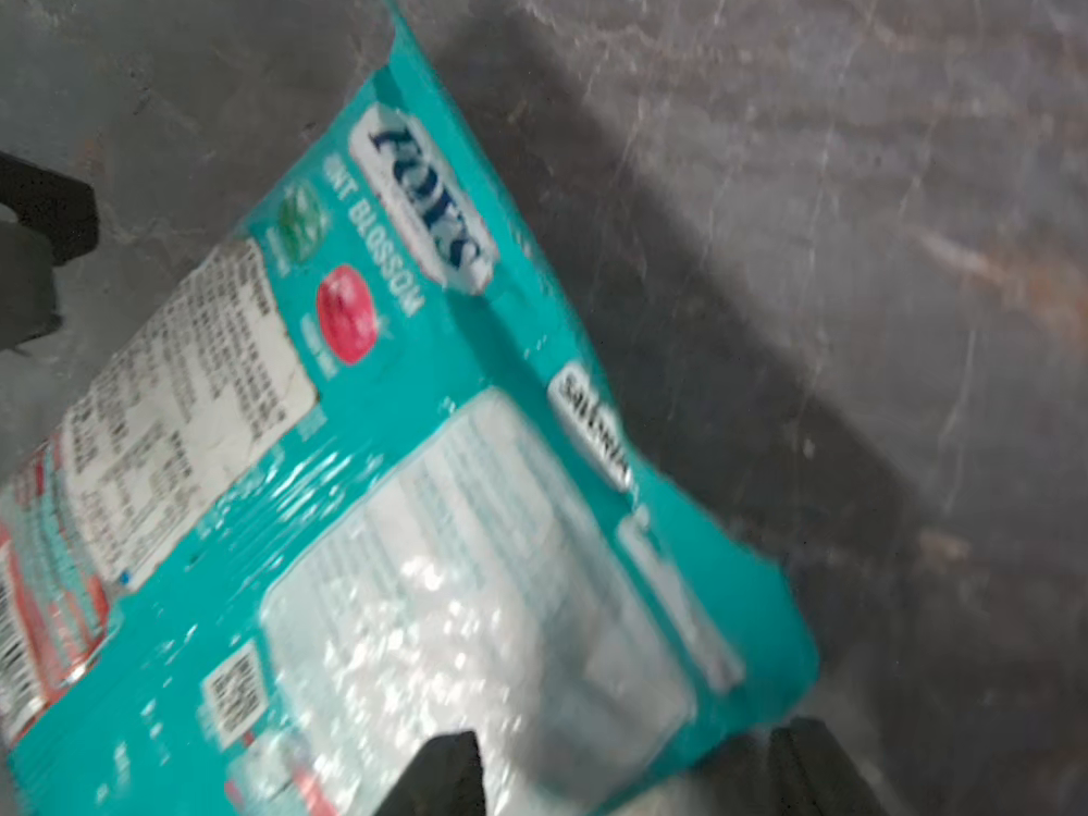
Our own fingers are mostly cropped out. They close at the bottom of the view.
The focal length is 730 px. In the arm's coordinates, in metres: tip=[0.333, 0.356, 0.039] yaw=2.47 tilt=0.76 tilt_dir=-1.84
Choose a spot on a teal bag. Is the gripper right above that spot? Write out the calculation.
Teal bag: at (333, 543)
Going straight down, the gripper lands at: (658, 765)
Offset right in the image: about -0.054 m
Offset up in the image: about 0.029 m
Image right, in the arm's axes = (cos(yaw), sin(yaw)) = (cos(2.47), sin(2.47)) = (-0.783, 0.622)
Image up, in the arm's axes = (-sin(yaw), cos(yaw)) = (-0.622, -0.783)
Move = offset right * image right + offset up * image up = -0.054 * (-0.783, 0.622) + 0.029 * (-0.622, -0.783) = (0.024, -0.056) m
New position = tip + move = (0.333, 0.356) + (0.024, -0.056) = (0.357, 0.300) m
Length of the move = sqrt(0.024^2 + (-0.056)^2) = 0.061 m
Lined up (within 0.02 m)? 0.061 >= 0.02, so no
